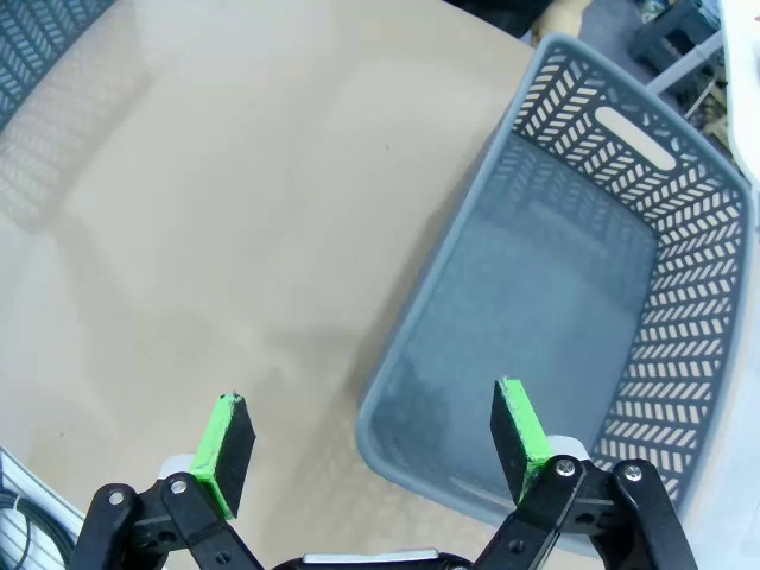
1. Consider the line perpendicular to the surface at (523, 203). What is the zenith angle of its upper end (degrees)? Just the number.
0
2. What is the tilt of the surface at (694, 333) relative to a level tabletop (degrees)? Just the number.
89
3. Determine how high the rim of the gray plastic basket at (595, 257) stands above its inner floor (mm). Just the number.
122
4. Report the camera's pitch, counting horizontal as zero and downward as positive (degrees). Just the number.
77
